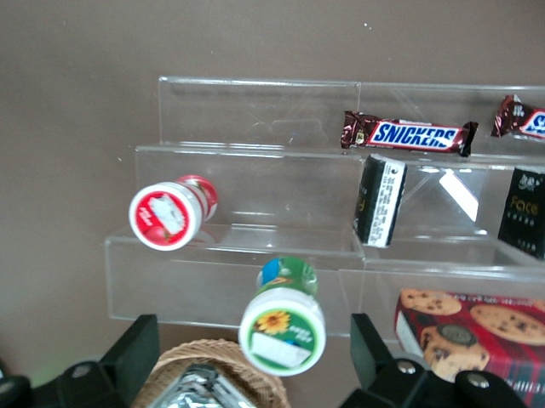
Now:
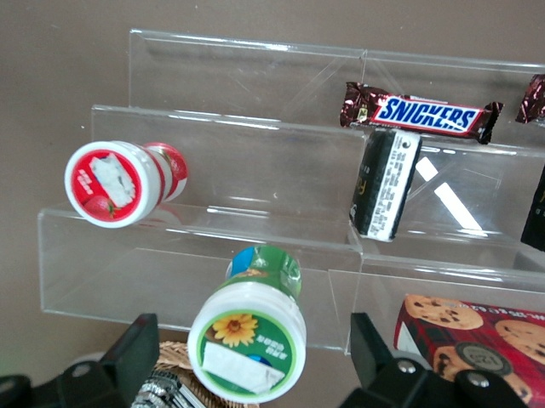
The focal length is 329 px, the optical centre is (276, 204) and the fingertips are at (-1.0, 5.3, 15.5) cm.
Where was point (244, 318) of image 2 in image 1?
[279, 314]
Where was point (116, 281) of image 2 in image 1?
[166, 291]
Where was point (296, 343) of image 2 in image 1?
[318, 330]
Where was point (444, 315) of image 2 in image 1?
[431, 304]
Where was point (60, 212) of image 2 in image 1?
[122, 239]
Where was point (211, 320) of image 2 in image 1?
[256, 317]
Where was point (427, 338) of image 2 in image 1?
[416, 322]
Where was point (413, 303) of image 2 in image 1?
[407, 296]
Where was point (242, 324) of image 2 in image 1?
[278, 318]
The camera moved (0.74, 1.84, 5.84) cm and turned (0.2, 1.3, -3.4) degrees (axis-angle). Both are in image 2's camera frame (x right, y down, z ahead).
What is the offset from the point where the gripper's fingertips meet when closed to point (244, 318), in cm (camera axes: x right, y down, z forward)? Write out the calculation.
In image 1: (279, 314)
Lens distortion: small
Corrected for the turn = (279, 314) rotated by (-0.2, -1.3, 3.4) degrees = (265, 315)
Parallax in x = 265 - 244 = 21 px
Pixels from centre = 265 - 276 = -11 px
Depth = (focal length * move right - pixels from centre * move ahead) / parallax = (329 * 0.74 - (-11) * 5.84) / 21 = (243.46 - (-64.24)) / 21 = 307.7 / 21 = 14.7 cm
Right of the camera = (x - centre x) * depth / focal length = (244 - 276) * 14.7 / 329 = -1.4 cm
Down from the camera = (y - centre y) * depth / focal length = (318 - 204) * 14.7 / 329 = 5.1 cm
From the fingertips = (right, down, depth) - fingertips = (-1.4, 5.1, 14.7) - (-1.0, 5.3, 15.5) = (-0.4, -0.2, -0.8) cm
Is that point where the fingertips would close? yes
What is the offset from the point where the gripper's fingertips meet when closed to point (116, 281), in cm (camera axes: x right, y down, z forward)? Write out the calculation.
In image 1: (166, 291)
Lens distortion: small
Corrected for the turn = (166, 291) rotated by (-0.2, -1.3, 3.4) degrees = (152, 286)
Parallax in x = 152 - 116 = 36 px
Pixels from centre = 152 - 276 = -124 px
Depth = (focal length * move right - pixels from centre * move ahead) / parallax = (329 * 0.74 - (-124) * 5.84) / 36 = (243.46 - (-724.16)) / 36 = 967.62 / 36 = 26.9 cm
Right of the camera: about -13.2 cm
Down from the camera: about 6.4 cm
From the fingertips = (right, down, depth) - fingertips = (-13.2, 6.4, 26.9) - (-1.0, 5.3, 15.5) = (-12.2, 1.1, 11.4) cm
Is that point where the fingertips would close? no
